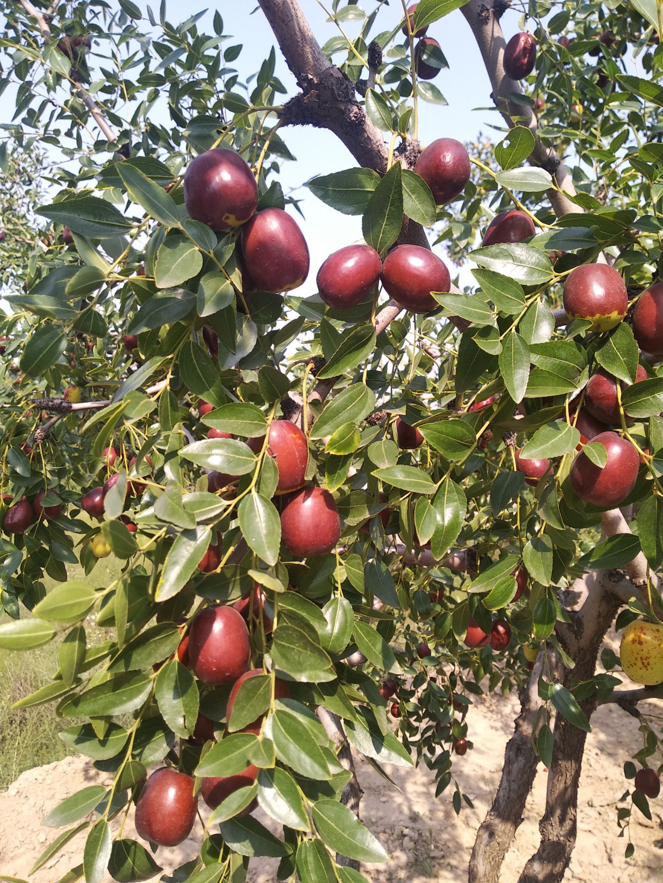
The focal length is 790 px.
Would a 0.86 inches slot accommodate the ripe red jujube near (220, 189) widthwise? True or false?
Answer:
False
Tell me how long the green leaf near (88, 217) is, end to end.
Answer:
2.0 inches
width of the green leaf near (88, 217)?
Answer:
0.8 inches
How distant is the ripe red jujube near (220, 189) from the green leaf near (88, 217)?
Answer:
3.0 inches
